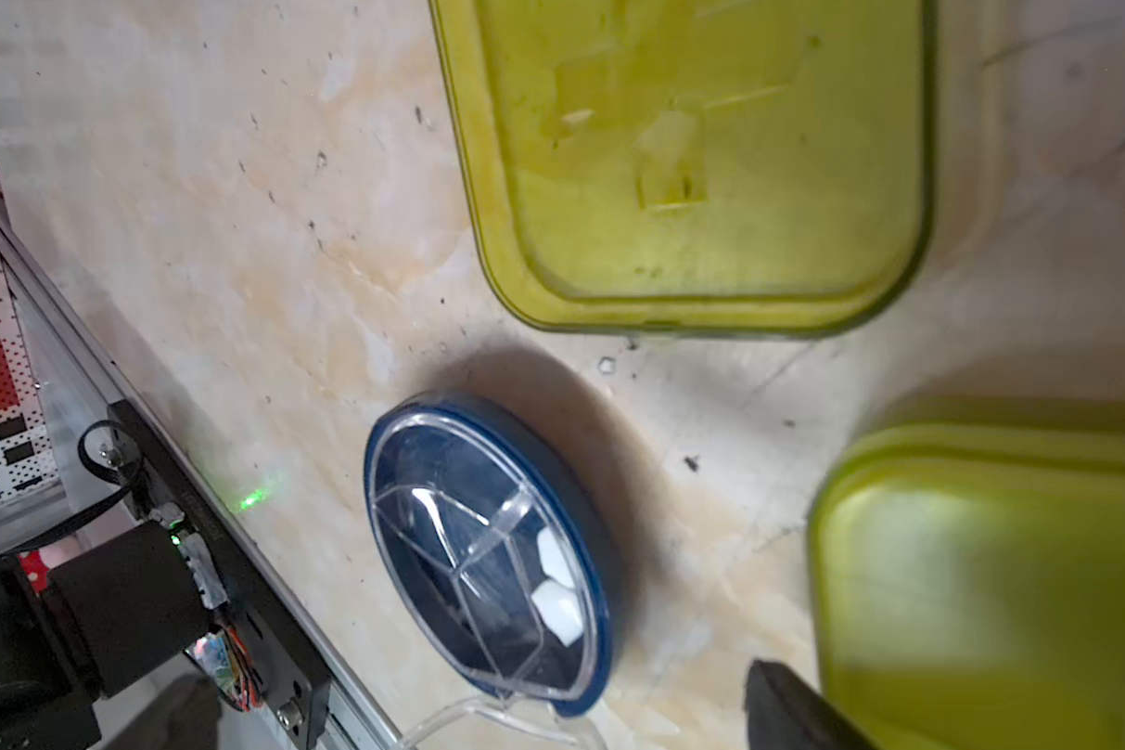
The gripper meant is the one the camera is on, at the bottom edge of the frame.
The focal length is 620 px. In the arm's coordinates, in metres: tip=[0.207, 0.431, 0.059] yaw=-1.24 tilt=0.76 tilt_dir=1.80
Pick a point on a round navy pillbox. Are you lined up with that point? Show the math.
Round navy pillbox: pixel (489, 555)
Spot straight below the gripper: (596, 606)
Offset right in the picture ≈ -0.028 m
Offset up in the picture ≈ -0.005 m, ignoring height (the point only appears above the landing spot because of the viewpoint)
Picture right, in the arm's axes = (cos(yaw), sin(yaw)) = (cos(-1.24), sin(-1.24)) = (0.325, -0.946)
Picture up, in the arm's axes = (-sin(yaw), cos(yaw)) = (0.946, 0.325)
Move = offset right · picture right + offset up · picture up = -0.028 · (0.325, -0.946) + (-0.005) · (0.946, 0.325) = (-0.014, 0.025) m
Target = tip + move = (0.207, 0.431) + (-0.014, 0.025) = (0.193, 0.456) m
Distance to move = √((-0.014)² + 0.025²) = 0.029 m
Lined up (within 0.02 m)? 0.029 ≥ 0.02, so no
